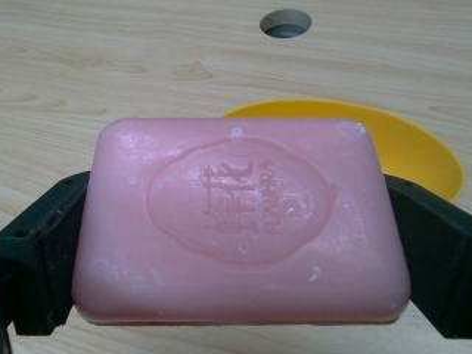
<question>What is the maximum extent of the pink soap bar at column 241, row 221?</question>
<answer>Measured end to end, the pink soap bar at column 241, row 221 is approximately 7.1 cm.</answer>
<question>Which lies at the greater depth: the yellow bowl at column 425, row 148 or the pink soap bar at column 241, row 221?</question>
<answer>Of the yellow bowl at column 425, row 148 and the pink soap bar at column 241, row 221, the more distant from the viewpoint is the yellow bowl.</answer>
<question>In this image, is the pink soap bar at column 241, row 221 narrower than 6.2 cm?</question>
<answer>yes</answer>
